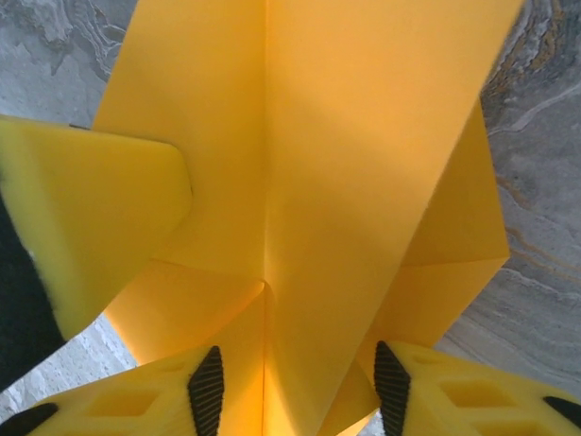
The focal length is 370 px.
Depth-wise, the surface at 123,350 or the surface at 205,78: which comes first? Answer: the surface at 205,78
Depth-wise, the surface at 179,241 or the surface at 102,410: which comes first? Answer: the surface at 102,410
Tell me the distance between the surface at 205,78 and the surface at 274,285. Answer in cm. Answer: 5.3cm
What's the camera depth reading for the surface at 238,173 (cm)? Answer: 9.1cm
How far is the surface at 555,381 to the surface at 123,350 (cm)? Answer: 15.2cm
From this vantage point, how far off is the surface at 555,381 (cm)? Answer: 8.7cm
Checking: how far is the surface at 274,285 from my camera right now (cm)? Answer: 9.7cm
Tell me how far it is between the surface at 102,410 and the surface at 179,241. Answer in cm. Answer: 3.8cm
